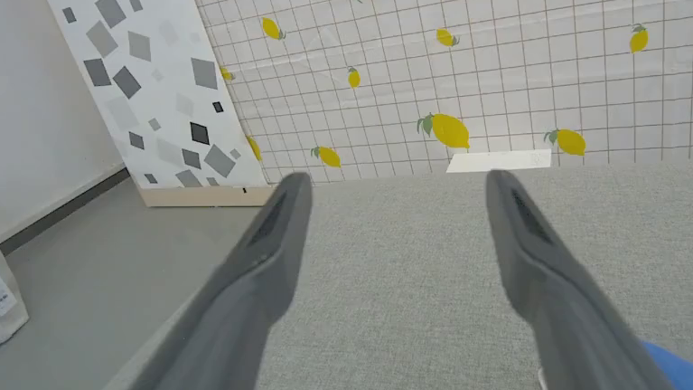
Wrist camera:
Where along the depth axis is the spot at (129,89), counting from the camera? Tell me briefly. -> The z-distance from the camera to the spot at (129,89) is 1364mm.
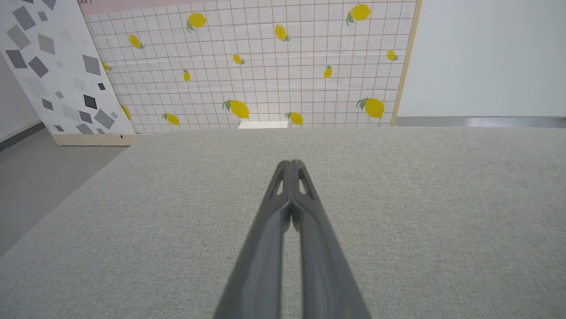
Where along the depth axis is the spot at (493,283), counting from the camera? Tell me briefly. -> The z-distance from the camera to the spot at (493,283) is 185mm.
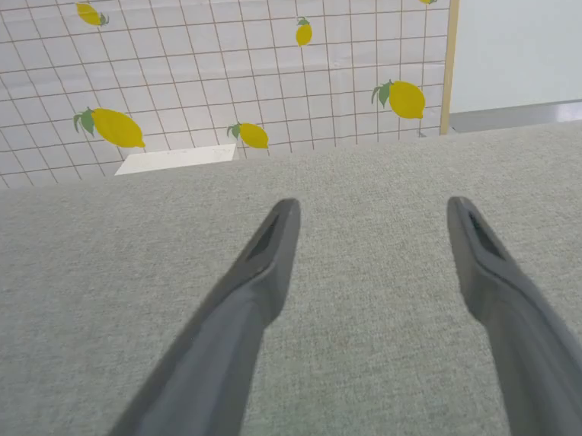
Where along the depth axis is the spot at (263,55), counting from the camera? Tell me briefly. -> The z-distance from the camera to the spot at (263,55) is 720mm.
